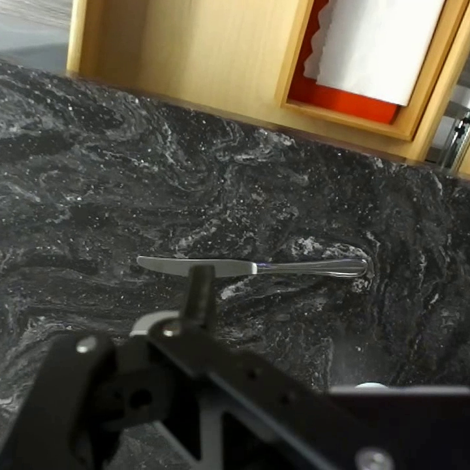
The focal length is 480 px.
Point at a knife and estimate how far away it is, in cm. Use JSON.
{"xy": [315, 267], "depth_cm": 47.8}
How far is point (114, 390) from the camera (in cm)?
10.9
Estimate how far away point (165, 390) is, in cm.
11.5
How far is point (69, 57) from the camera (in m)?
0.456
